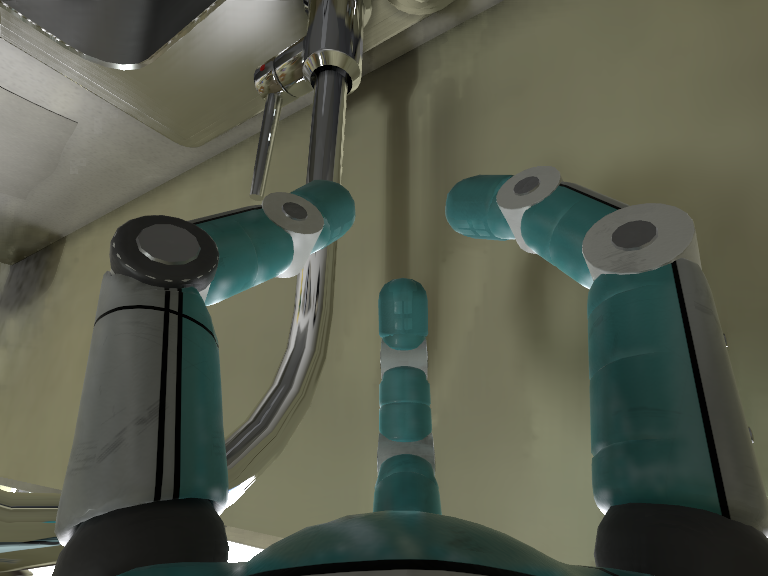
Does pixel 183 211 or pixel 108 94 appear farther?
pixel 183 211

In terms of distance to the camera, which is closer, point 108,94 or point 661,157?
point 661,157

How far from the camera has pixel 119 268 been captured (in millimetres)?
70

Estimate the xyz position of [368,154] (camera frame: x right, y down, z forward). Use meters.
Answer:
(-0.013, -0.115, 0.350)

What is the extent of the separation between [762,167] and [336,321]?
263 millimetres

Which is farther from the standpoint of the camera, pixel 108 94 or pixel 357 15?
pixel 108 94

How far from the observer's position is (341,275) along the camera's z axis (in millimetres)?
326

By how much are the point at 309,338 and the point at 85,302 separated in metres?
0.55

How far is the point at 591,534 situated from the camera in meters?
0.19

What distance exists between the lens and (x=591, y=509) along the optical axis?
0.19 metres

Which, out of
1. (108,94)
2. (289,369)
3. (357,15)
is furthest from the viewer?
(108,94)

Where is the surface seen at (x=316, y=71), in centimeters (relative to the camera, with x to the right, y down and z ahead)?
(-5.0, -16.1, 30.2)

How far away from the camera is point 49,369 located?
1.945ft

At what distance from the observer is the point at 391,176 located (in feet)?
1.07

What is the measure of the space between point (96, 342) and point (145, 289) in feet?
0.03

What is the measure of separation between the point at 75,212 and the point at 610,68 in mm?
743

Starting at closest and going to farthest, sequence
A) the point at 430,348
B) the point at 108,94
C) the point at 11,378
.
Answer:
the point at 430,348 → the point at 108,94 → the point at 11,378

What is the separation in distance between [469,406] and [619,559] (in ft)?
0.65

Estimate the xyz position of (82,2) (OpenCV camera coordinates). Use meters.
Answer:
(-0.278, -0.263, 0.374)

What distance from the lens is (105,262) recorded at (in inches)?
23.38

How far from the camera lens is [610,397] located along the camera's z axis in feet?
0.19

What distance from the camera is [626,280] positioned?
0.07 metres

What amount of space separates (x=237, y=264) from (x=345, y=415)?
221mm
